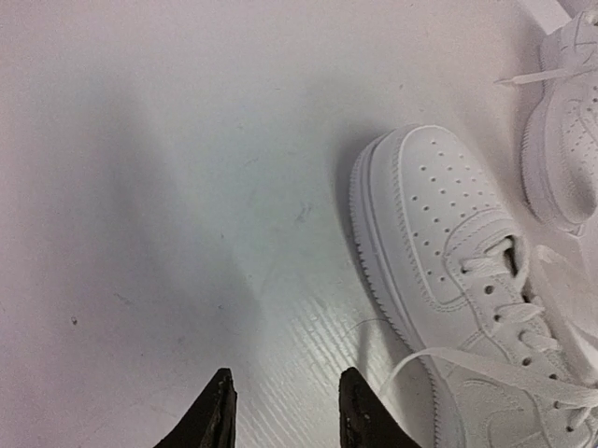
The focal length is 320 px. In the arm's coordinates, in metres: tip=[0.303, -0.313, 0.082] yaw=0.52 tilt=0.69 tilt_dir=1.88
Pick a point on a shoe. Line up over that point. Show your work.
Shoe: at (443, 249)
Going straight down, the gripper lands at: (266, 340)
Error right in the picture ≈ 0.072 m
Error up in the picture ≈ 0.046 m
Picture right, in the arm's axes = (cos(yaw), sin(yaw)) = (cos(0.52), sin(0.52)) = (0.868, 0.497)
Picture up, in the arm's axes = (-sin(yaw), cos(yaw)) = (-0.497, 0.868)
Move = error right * picture right + error up * picture up = 0.072 * (0.868, 0.497) + 0.046 * (-0.497, 0.868) = (0.040, 0.076) m
Target = tip + move = (0.303, -0.313) + (0.040, 0.076) = (0.343, -0.237) m
Length of the move = sqrt(0.040^2 + 0.076^2) = 0.086 m
Already lined up (within 0.02 m)? 0.086 >= 0.02, so no
